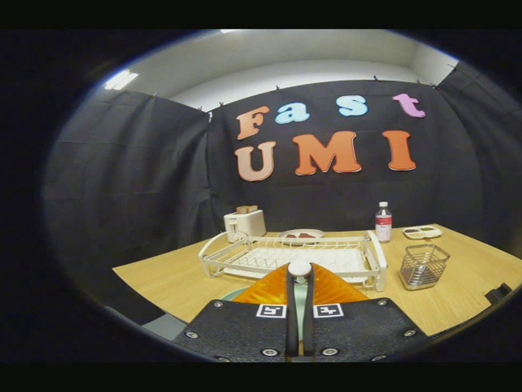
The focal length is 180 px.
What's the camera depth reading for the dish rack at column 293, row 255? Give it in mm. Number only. 507
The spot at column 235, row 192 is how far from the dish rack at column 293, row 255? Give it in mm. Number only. 708
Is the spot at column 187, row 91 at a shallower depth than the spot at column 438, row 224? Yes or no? No.
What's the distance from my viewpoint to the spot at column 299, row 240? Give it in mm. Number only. 560
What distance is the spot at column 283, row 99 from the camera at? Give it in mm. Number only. 994
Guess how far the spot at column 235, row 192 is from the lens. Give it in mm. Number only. 1123
